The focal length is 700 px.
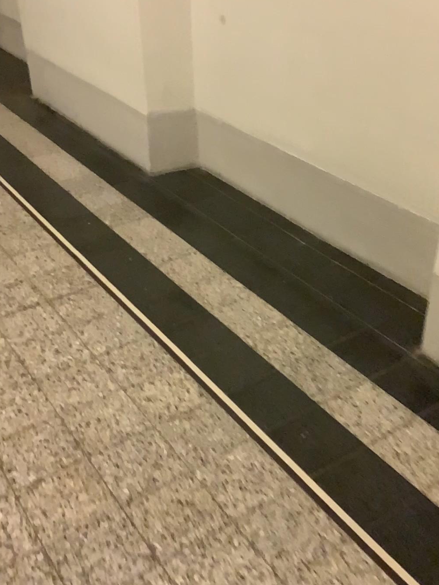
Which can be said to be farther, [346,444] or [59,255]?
[59,255]

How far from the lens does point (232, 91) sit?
3195mm

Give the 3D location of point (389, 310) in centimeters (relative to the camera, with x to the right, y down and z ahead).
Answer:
(60, 6, 244)

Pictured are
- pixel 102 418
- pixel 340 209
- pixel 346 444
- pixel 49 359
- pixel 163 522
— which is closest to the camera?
pixel 163 522

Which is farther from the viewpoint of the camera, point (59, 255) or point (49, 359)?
point (59, 255)

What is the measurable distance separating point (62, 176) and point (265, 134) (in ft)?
3.65

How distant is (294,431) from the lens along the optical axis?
76.8 inches

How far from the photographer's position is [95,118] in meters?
4.01

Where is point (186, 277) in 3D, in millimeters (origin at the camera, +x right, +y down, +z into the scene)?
(-125, -56, 2680)

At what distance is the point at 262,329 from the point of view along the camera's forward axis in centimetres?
237

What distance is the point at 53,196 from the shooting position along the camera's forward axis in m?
3.36

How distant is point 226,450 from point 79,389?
53 cm

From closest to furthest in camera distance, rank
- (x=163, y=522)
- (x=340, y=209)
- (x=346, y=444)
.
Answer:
(x=163, y=522) < (x=346, y=444) < (x=340, y=209)

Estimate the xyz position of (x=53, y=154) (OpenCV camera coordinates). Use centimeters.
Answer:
(-91, -76, 383)

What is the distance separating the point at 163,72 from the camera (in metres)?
3.28

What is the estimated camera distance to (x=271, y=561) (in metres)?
1.60

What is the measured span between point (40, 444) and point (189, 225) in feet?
4.53

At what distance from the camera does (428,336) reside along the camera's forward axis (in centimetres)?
219

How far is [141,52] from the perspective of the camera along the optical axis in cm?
322

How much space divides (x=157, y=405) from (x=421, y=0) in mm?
1476

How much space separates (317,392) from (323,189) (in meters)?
1.04

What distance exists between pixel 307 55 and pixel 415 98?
1.85ft
